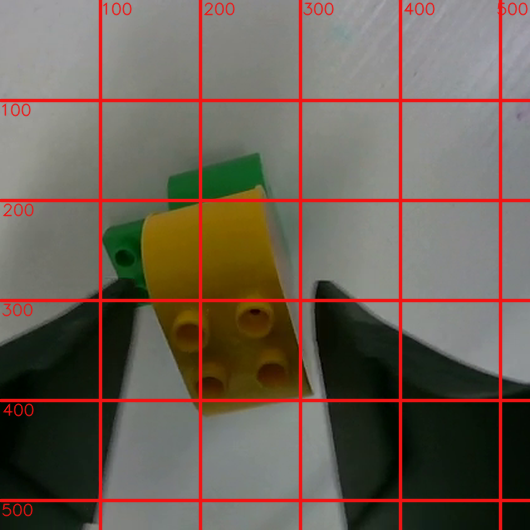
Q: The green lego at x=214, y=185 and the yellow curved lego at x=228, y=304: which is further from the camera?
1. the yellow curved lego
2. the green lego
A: 2
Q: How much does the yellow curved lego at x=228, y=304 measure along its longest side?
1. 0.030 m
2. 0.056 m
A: 2
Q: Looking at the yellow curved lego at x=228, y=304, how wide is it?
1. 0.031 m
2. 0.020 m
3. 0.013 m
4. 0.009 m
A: 1
